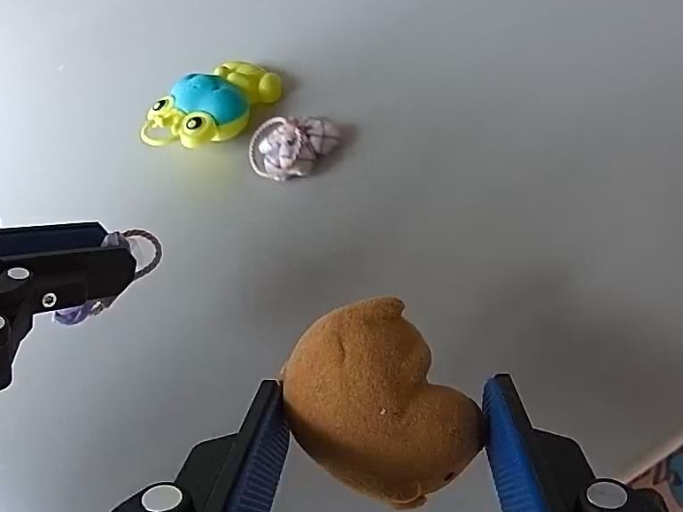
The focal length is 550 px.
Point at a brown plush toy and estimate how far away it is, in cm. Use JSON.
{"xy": [387, 431], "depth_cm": 10.2}
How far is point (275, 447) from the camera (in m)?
0.104
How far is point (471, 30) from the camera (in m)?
0.288
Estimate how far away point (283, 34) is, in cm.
31.9
